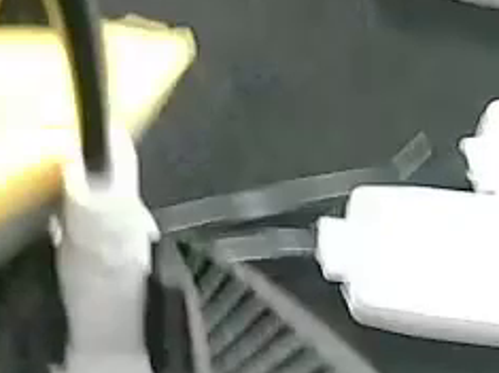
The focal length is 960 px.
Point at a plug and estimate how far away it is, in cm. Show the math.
Location: (100, 255)
Opposite edges: (56, 262), (151, 262)
Span in the image = 151 − 56 = 95 px
Actual span ≈ 1.2 cm
Depth = focal length × actual span / span in the image = 960 × 1.2 / 95 = 12.1 cm
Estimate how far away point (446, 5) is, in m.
0.292
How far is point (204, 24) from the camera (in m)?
0.292
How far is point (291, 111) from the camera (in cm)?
27.6
